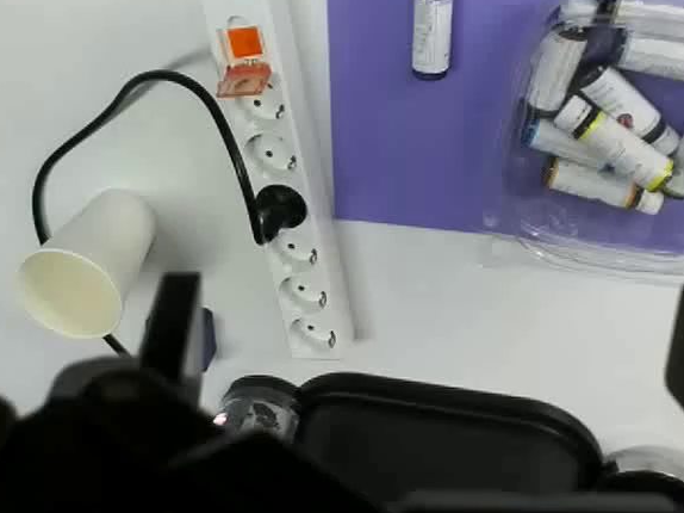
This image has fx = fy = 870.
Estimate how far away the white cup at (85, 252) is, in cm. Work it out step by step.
Physical span ≈ 12.7 cm
Opposite edges: (55, 330), (111, 189)
Span in the image = √((111 − 55)² + (330 − 189)²) = 152 px
Distance = focal length × physical span ÷ span in the image = 870 × 12.7 ÷ 152 = 72.7 cm
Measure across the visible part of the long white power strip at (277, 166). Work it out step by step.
Physical span ≈ 5.5 cm
Opposite edges: (251, 173), (322, 157)
Span in the image = √((322 − 251)² + (173 − 157)²) = 73 px
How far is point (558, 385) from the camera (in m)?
0.743
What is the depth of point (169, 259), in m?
0.777
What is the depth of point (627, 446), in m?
0.763
